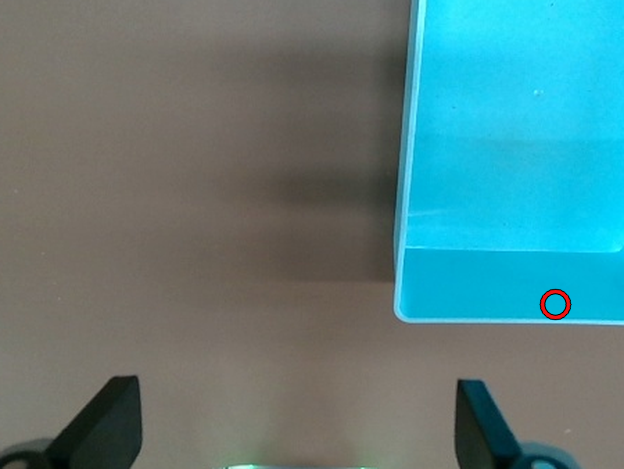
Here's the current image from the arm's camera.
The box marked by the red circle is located 0.331 meters from the end effector's fingertips.
